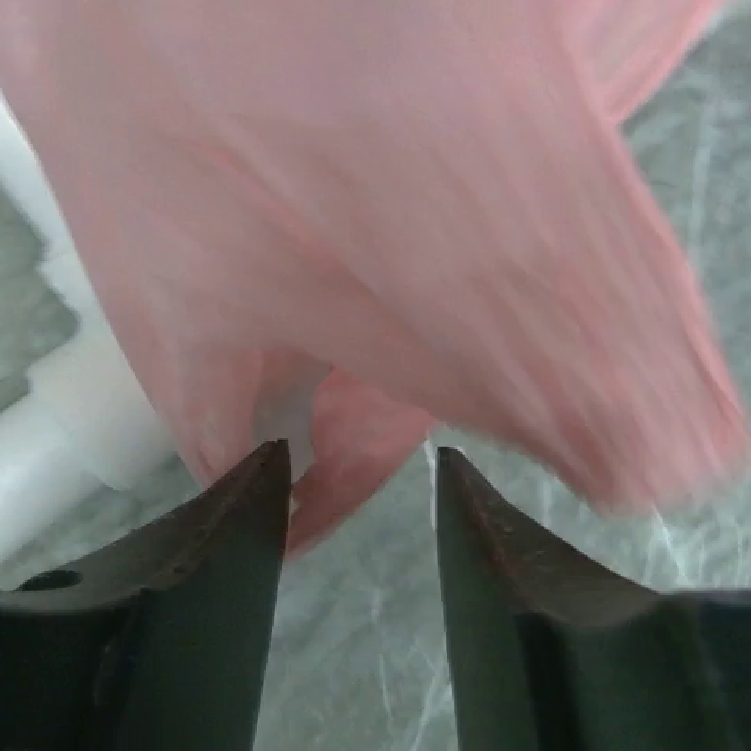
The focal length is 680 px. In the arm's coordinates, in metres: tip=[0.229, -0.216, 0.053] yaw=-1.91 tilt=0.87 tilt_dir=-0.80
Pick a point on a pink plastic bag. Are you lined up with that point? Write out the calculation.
Pink plastic bag: at (291, 305)
Spot straight below the gripper: (336, 445)
Gap right in the image ≈ -0.014 m
Gap up in the image ≈ 0.034 m
Image right, in the arm's axes = (cos(yaw), sin(yaw)) = (cos(-1.91), sin(-1.91)) = (-0.333, -0.943)
Image up, in the arm's axes = (-sin(yaw), cos(yaw)) = (0.943, -0.333)
Move = gap right · image right + gap up · image up = -0.014 · (-0.333, -0.943) + 0.034 · (0.943, -0.333) = (0.037, 0.002) m
Target = tip + move = (0.229, -0.216) + (0.037, 0.002) = (0.266, -0.214) m
Length of the move = √(0.037² + 0.002²) = 0.037 m
Lined up (within 0.02 m)? 0.037 ≥ 0.02, so no
